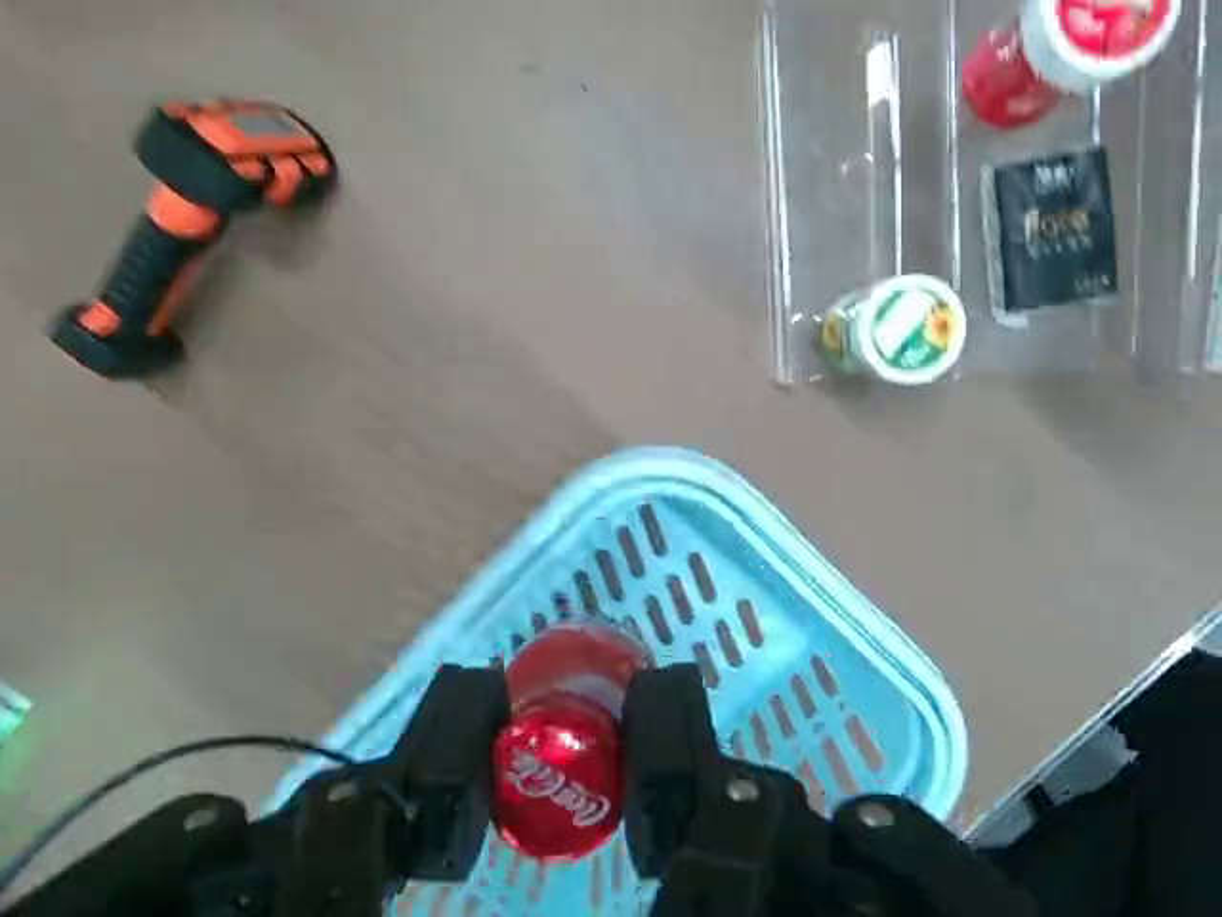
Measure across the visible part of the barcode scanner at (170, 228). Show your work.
Actual size ≈ 20.0 cm
Endpoints: (62, 350), (280, 105)
Size in the image = sqrt((280 - 62)^2 + (350 - 105)^2) = 328 px
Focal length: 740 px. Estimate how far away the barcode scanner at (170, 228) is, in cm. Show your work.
Depth = focal length * actual size / size in the image = 740 * 20.0 / 328 = 45.1 cm
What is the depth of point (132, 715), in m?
0.555
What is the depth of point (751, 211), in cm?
47.8
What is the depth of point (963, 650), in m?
0.516
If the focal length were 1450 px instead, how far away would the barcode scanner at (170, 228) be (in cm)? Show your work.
Depth = focal length * actual size / size in the image = 1450 * 20.0 / 328 = 88.4 cm
